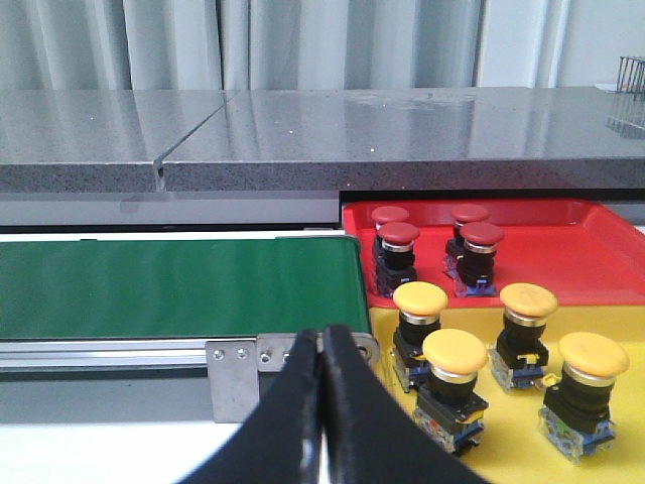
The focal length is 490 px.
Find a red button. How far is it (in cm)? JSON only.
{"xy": [395, 232], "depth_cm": 45.6}
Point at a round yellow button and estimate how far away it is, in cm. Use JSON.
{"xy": [592, 353], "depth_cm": 30.3}
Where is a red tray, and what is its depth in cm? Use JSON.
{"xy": [571, 247], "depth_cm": 59.0}
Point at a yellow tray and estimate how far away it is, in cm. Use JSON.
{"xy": [514, 454], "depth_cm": 32.5}
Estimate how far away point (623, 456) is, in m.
0.322
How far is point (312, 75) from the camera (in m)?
1.223
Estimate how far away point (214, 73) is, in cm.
117.9
